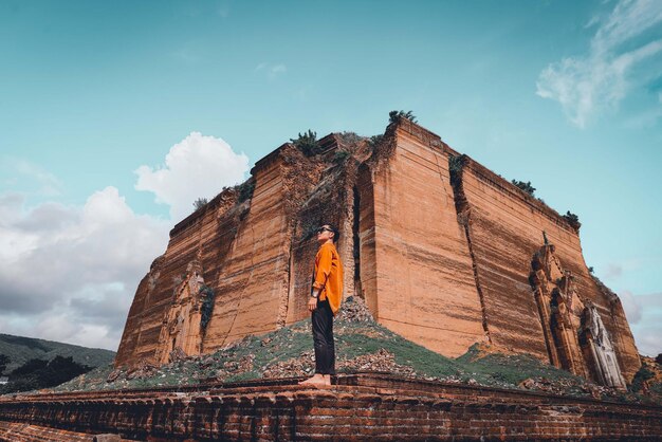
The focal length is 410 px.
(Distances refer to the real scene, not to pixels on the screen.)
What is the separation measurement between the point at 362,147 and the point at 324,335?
13262 mm

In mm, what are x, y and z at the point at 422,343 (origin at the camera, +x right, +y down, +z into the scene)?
(2642, 3528, 11875)

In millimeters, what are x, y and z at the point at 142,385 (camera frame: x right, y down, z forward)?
(-4802, 4184, 10461)

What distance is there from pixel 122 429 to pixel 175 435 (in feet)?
5.04

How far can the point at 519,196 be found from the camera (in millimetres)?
20750

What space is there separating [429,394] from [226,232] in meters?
17.2

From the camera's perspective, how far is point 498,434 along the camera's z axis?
15.4 feet

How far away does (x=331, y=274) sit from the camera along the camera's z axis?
427cm

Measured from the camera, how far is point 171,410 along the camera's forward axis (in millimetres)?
4812

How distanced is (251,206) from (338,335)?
10.9 meters

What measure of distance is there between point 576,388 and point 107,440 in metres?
11.0

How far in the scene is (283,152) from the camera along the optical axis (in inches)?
706

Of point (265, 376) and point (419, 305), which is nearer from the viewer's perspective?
point (265, 376)

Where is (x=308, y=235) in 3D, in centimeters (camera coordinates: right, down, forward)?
(-81, 51, 1459)

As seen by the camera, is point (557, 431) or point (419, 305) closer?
point (557, 431)

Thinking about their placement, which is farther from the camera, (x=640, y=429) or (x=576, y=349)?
(x=576, y=349)

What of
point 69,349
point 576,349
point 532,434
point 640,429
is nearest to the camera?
point 532,434

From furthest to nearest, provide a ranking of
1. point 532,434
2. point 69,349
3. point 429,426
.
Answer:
point 69,349 > point 532,434 > point 429,426

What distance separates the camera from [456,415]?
14.3 feet

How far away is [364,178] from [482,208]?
6679 mm

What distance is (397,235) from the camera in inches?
511

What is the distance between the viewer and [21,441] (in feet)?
26.7

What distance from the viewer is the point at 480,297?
48.6 ft
